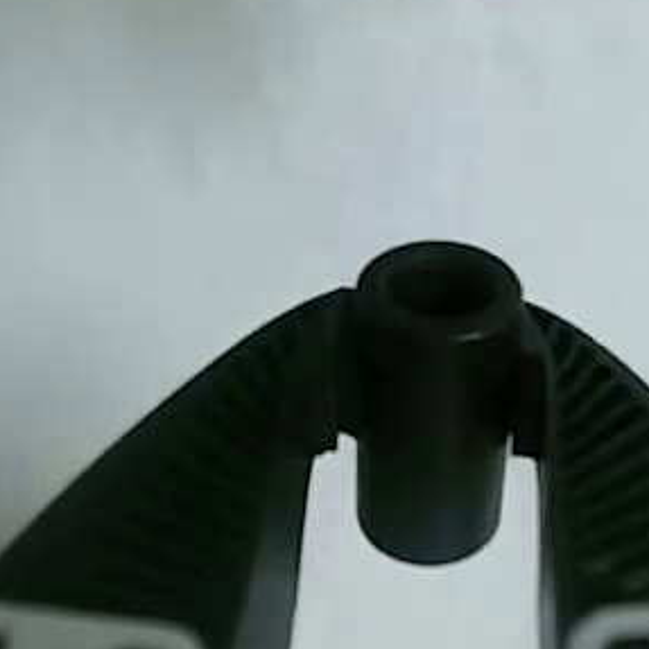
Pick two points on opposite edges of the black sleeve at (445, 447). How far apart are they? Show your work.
Actual size ≈ 4.5 cm
Edges: (443, 564), (449, 243)
Size in pixels = √((449 - 443)² + (564 - 243)²) = 321 px
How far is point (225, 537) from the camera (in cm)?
9.0
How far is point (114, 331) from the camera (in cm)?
20.7
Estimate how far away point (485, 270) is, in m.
0.137
